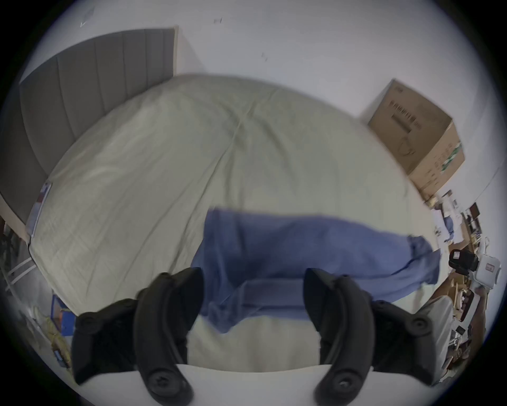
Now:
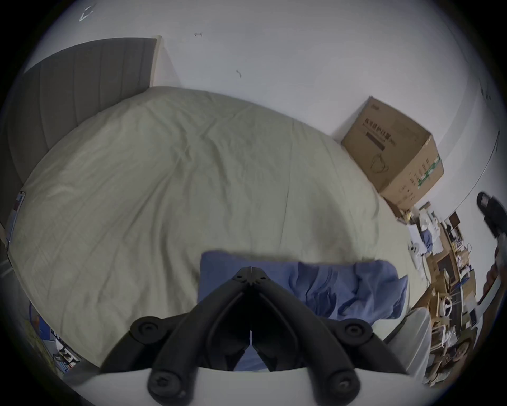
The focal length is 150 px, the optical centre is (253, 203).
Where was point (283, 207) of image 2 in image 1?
[336, 180]
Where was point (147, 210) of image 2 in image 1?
[217, 180]
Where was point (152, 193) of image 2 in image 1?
[218, 165]
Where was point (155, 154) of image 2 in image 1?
[208, 130]
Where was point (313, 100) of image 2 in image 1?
[339, 83]
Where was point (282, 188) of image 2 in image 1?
[331, 163]
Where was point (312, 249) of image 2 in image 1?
[367, 219]
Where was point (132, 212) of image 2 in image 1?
[200, 182]
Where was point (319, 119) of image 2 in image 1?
[346, 101]
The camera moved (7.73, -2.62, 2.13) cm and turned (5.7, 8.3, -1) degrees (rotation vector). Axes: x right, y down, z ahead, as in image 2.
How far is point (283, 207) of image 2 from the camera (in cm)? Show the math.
Match in image 1: (336, 180)
Lens distortion: too large to triangulate
Estimated depth ~ 30.3 cm
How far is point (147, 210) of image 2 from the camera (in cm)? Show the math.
Match in image 1: (217, 180)
Lens distortion: too large to triangulate
Estimated depth ~ 19.8 cm
